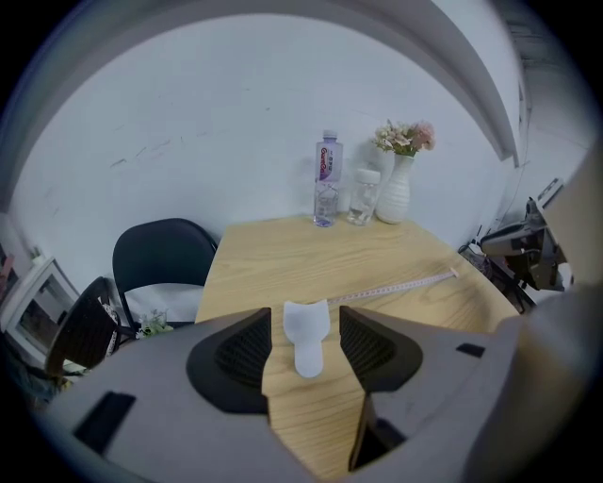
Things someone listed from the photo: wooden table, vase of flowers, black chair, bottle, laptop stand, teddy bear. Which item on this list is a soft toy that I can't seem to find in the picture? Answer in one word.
Teddy

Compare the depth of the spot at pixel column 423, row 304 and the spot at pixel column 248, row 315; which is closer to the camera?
The spot at pixel column 248, row 315.

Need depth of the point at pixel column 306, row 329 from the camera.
15.7 cm.

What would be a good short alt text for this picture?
Gripper over a wooden table

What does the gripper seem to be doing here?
Reaching for a white object

